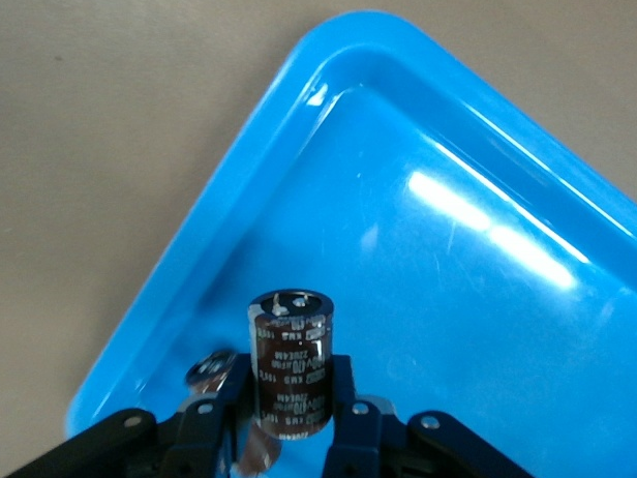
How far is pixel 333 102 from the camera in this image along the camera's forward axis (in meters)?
0.188

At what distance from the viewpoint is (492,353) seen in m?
0.220

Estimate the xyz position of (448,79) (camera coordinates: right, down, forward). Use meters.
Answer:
(0.051, -0.063, 0.158)

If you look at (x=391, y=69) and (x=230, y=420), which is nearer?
(x=230, y=420)

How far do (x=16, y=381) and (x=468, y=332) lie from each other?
0.833 ft

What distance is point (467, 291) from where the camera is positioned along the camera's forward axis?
0.212 m

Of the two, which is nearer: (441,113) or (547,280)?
(441,113)

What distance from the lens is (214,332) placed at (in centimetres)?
21.3

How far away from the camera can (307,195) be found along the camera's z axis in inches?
7.78

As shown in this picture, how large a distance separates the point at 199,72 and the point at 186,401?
0.471ft

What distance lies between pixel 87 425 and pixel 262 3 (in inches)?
8.53

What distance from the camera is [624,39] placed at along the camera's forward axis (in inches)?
7.31

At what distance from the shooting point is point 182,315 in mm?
205

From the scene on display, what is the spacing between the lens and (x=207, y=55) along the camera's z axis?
0.185 metres

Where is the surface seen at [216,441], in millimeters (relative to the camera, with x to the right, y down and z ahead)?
(-25, 49, 97)

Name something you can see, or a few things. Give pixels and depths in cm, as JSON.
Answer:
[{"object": "tray floor", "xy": [449, 246], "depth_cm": 20.6}, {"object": "dark brown electrolytic capacitor", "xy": [292, 360], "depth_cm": 13.4}]

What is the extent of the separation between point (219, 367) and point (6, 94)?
0.165 m

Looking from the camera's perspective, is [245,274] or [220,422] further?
[245,274]
